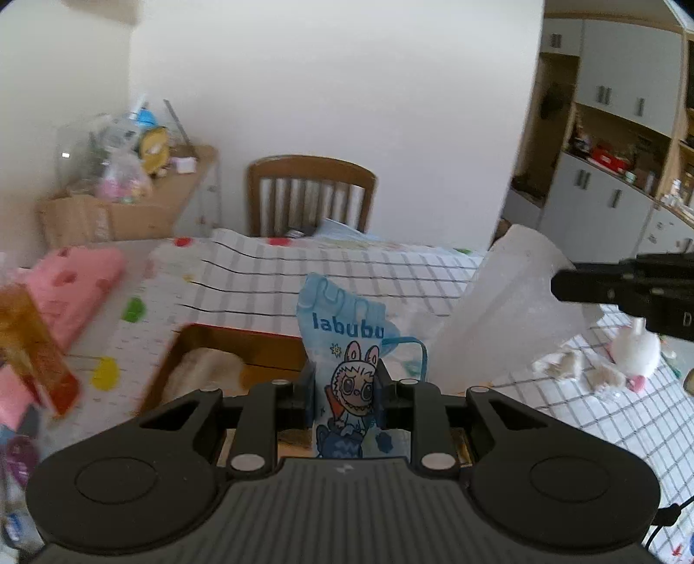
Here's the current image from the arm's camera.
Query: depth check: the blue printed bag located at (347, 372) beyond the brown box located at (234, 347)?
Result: No.
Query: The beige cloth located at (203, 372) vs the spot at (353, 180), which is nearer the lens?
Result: The beige cloth located at (203, 372).
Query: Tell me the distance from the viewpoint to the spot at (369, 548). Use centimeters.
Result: 3.8 cm.
